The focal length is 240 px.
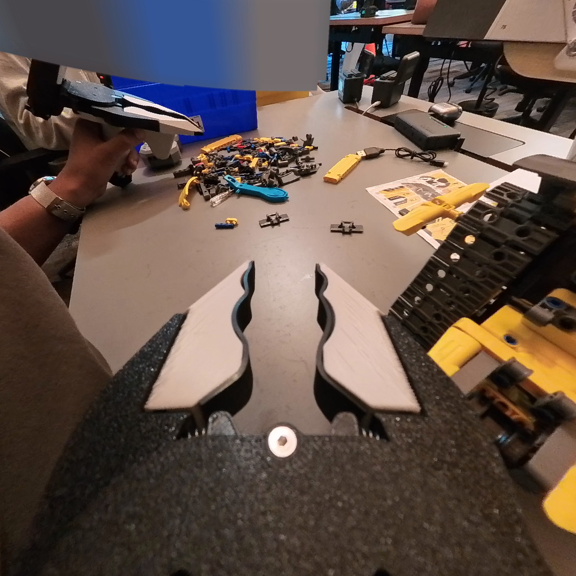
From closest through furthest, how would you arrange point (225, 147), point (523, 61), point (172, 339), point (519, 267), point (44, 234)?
point (172, 339)
point (519, 267)
point (523, 61)
point (44, 234)
point (225, 147)

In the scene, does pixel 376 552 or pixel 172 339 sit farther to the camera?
pixel 172 339

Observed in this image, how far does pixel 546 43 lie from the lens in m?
0.220

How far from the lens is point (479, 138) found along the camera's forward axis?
0.431m

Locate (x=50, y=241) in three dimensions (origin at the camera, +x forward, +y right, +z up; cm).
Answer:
(34.3, -33.8, 6.6)

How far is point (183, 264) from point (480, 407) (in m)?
0.271

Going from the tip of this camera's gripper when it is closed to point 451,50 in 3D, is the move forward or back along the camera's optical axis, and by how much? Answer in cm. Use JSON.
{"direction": "forward", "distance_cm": 127.0}

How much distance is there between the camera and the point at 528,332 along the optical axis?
0.114m

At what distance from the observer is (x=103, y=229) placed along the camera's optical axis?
0.326m

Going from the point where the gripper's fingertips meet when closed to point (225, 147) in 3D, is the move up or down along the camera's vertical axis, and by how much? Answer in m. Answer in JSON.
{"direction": "up", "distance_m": 0.263}

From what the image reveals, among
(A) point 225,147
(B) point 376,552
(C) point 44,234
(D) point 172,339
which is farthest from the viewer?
(A) point 225,147

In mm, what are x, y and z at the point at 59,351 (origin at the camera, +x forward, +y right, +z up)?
(146, -138, -38)

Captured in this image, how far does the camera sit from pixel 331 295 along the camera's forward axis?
0.105 metres

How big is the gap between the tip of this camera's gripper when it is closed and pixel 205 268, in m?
0.143

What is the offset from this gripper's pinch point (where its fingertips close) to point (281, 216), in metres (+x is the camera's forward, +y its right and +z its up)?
(0.159, -0.008, 0.078)

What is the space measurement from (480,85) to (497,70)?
8.283ft

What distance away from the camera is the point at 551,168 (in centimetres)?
10.2

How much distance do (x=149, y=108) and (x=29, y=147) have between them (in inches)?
33.08

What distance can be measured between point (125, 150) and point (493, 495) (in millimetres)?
462

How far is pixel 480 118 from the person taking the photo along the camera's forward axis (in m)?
0.490

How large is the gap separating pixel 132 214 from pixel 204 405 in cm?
37.3

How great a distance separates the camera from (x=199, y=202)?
13.94 inches

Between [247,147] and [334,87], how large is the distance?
3037 millimetres

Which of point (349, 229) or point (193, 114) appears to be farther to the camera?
point (193, 114)

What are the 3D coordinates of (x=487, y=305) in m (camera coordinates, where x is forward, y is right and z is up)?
(0.157, 0.129, -0.011)

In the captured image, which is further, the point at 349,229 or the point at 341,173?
the point at 341,173

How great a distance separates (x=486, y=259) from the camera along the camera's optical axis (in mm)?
128
